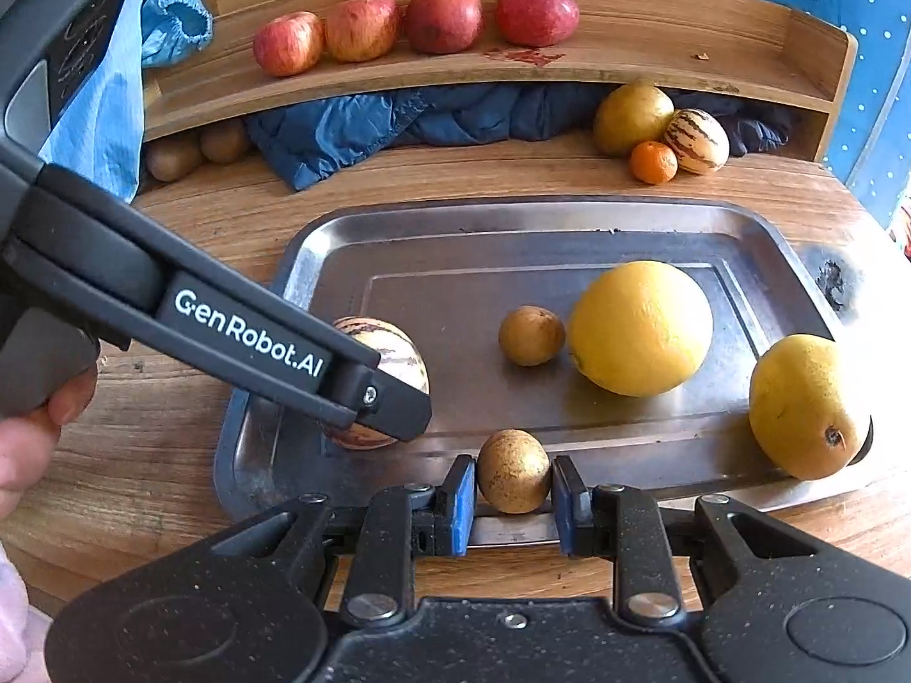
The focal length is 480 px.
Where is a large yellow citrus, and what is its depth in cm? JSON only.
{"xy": [641, 326], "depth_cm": 17.7}
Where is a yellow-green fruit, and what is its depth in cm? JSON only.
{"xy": [808, 396], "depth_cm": 14.6}
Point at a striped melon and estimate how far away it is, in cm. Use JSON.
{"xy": [698, 139], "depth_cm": 29.8}
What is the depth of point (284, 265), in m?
0.244
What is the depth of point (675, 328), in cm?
17.7
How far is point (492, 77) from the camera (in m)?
0.315
